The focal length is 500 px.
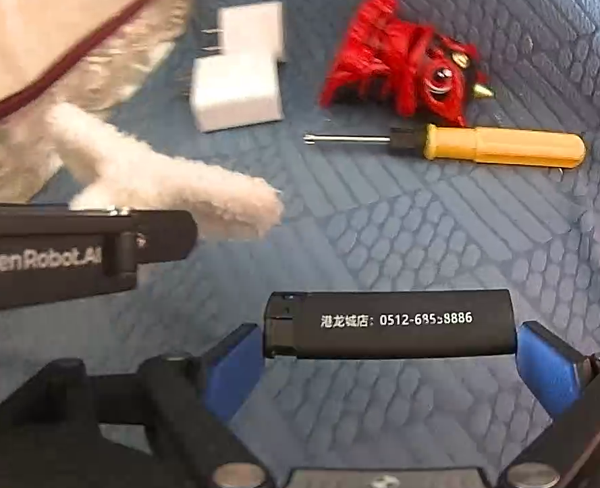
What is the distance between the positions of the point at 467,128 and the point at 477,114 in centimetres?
1.8

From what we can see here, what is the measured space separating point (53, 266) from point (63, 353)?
153mm

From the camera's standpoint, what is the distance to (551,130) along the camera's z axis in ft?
0.856

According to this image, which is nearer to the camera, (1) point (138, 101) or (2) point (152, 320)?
(2) point (152, 320)

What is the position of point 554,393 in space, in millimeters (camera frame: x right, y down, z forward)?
(56, 35, 99)

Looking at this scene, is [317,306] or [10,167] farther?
[10,167]

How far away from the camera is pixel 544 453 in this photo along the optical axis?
5.9 cm

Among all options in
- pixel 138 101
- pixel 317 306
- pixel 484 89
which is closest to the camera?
pixel 317 306

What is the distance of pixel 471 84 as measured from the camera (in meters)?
0.255

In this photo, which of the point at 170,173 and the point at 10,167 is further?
the point at 10,167

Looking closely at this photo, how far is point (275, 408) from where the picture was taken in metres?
0.205

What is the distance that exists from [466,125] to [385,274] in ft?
0.346

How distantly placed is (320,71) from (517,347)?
0.242 meters

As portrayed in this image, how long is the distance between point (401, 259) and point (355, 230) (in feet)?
0.094

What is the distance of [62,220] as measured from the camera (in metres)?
0.103

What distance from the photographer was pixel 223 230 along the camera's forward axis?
0.633 feet

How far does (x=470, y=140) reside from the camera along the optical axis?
0.256 meters

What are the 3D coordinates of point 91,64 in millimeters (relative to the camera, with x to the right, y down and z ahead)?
(-139, -112, 291)

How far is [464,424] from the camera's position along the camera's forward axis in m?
0.190

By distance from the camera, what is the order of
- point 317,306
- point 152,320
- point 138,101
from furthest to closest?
point 138,101 → point 152,320 → point 317,306

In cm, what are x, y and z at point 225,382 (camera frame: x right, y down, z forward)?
(-1.7, 2.9, 10.5)

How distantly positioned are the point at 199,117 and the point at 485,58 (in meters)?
0.174

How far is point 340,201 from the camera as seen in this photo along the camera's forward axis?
0.261 metres
